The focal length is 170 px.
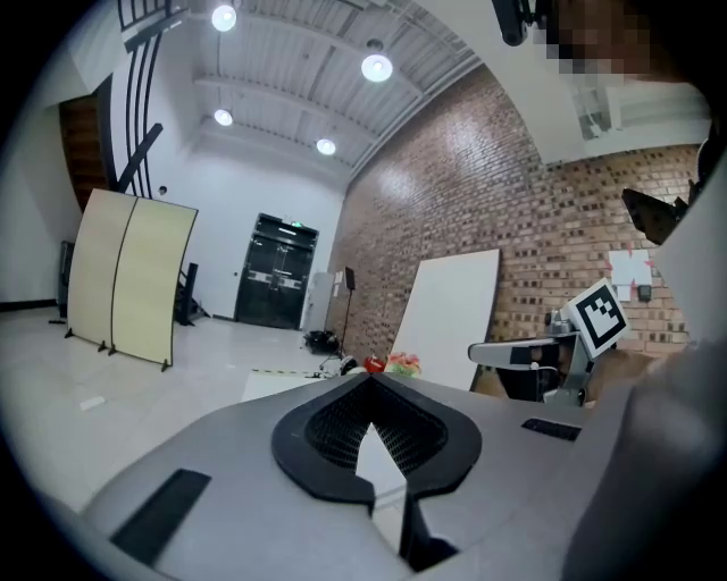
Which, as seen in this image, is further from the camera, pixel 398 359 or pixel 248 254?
pixel 248 254

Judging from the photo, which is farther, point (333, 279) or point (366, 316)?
point (333, 279)

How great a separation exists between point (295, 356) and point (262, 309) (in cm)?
262.1

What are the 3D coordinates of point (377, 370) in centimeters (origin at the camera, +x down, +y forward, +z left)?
(100.0, 201.4, -13.1)

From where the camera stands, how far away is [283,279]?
5.017 metres

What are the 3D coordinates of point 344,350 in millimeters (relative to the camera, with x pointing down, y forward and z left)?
(1200, 3306, 446)

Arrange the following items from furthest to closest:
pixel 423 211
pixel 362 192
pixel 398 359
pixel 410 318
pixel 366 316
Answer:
pixel 362 192 > pixel 366 316 > pixel 423 211 > pixel 410 318 > pixel 398 359

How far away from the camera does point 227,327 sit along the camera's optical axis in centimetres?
354.1

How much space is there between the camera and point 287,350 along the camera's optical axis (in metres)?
3.216

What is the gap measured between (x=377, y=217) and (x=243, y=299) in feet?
14.306

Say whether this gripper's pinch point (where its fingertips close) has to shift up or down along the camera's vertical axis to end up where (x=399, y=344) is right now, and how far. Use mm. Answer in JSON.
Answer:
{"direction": "down", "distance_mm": 504}

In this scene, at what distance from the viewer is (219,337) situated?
272.8 cm

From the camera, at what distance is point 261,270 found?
4686 mm

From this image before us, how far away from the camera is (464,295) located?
1.322 metres

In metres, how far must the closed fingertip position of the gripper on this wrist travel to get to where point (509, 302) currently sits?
1.481

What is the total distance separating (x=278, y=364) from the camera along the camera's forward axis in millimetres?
2398

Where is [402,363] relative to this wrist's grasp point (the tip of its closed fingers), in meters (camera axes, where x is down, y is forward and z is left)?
(0.291, 0.647, -0.158)

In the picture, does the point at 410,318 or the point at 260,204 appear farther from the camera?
the point at 260,204

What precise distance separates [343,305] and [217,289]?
3.710m

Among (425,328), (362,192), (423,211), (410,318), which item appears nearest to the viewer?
(425,328)

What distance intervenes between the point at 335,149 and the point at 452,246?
579.6 cm

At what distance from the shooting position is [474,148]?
1525mm

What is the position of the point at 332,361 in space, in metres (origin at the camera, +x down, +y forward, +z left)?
(1.354, 3.081, 0.660)

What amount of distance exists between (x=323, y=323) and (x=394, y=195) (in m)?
3.603

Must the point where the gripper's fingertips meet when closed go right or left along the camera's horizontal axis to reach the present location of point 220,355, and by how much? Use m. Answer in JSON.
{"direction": "left", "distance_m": 2.225}

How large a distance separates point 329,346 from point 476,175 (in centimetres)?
383.7

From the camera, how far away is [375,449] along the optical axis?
0.363 metres
